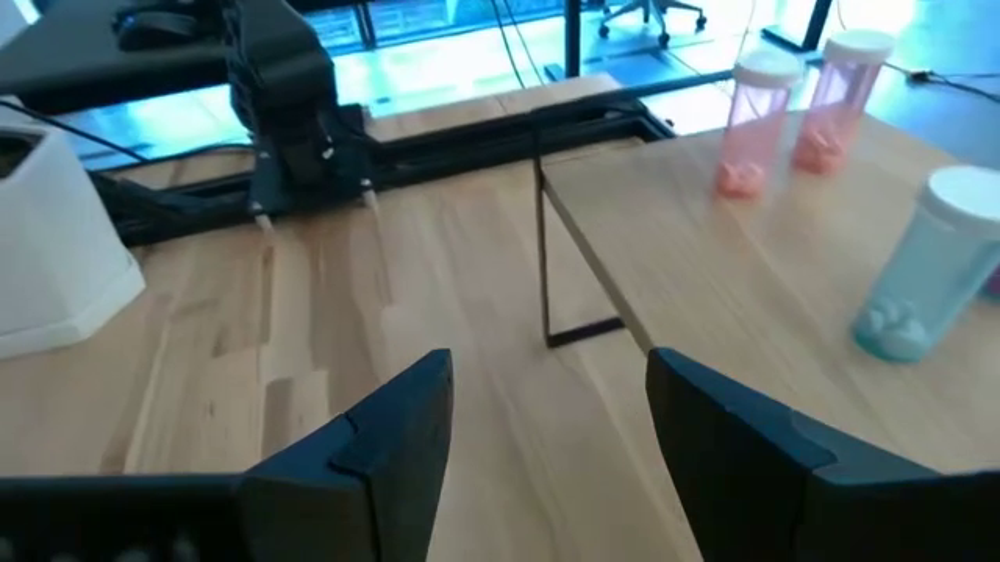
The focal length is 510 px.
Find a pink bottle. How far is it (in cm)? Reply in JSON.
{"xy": [860, 47], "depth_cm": 21.2}
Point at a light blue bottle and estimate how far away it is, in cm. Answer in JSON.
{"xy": [942, 264], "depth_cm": 14.3}
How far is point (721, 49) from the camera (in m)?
2.877
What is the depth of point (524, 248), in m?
0.457
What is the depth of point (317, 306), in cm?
42.1
